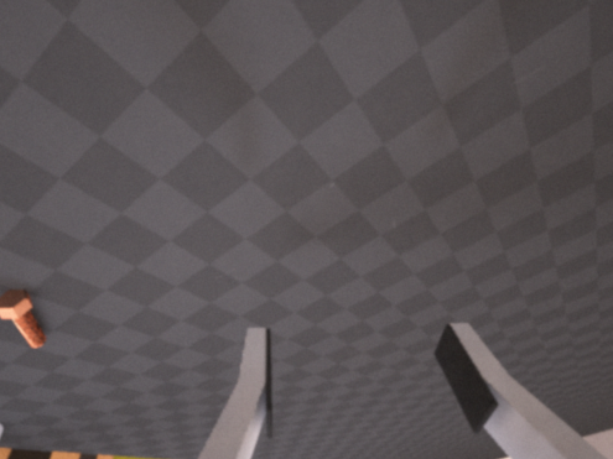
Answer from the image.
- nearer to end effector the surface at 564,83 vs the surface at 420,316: The surface at 564,83.
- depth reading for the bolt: 15.5 cm.
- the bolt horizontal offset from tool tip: 16.0 cm to the left.
